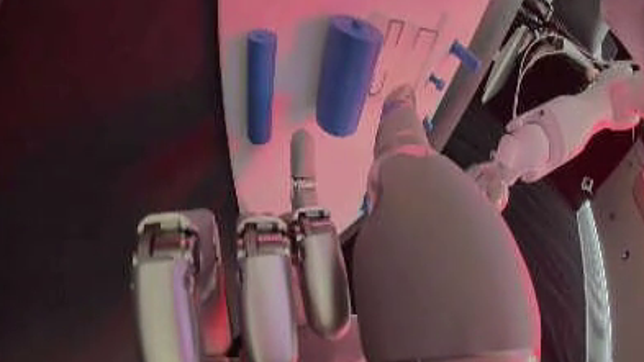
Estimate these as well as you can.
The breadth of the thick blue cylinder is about 3.2 centimetres.
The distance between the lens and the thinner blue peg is 9.8 centimetres.
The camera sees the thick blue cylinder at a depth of 12.3 centimetres.
